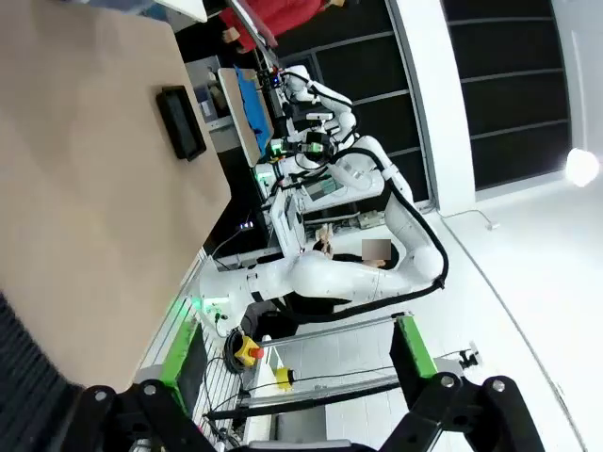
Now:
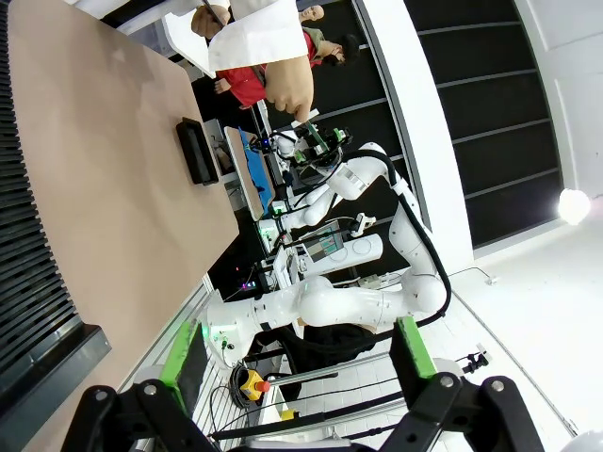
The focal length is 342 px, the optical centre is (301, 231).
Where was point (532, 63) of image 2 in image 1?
[549, 11]
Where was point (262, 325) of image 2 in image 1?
[254, 294]
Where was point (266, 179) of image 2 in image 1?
[264, 118]
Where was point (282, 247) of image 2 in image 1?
[280, 189]
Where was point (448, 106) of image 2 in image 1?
[459, 45]
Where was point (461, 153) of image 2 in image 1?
[469, 92]
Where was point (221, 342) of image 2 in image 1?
[214, 314]
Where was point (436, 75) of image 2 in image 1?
[448, 12]
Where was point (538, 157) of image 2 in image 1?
[549, 105]
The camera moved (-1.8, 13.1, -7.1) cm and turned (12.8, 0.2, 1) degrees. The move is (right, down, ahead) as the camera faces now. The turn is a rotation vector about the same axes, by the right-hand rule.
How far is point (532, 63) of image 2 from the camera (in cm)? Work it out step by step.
Same point in image 1: (549, 11)
Lens distortion: too large to triangulate
Depth by eye ~ 417.6 cm
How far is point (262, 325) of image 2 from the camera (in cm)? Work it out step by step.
Same point in image 1: (254, 294)
Lens distortion: small
Corrected for the turn = (254, 294) rotated by (-12.8, -0.2, -1) degrees = (251, 379)
Shift in y = 379 - 325 = 54 px
Pixels from centre = 379 - 231 = 148 px
Depth = (focal length * move down - pixels from centre * move ahead) / shift = (342 * 13.1 - 148 * (-7.1)) / 54 = (4480.2 - (-1050.8)) / 54 = 5531 / 54 = 102.4 cm
